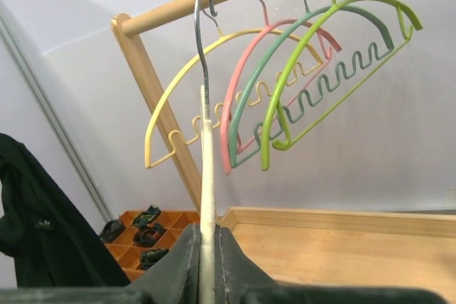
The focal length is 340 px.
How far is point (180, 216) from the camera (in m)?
1.02
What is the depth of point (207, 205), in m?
0.14
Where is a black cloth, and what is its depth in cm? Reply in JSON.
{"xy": [56, 250], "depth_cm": 30.6}
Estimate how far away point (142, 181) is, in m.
1.11
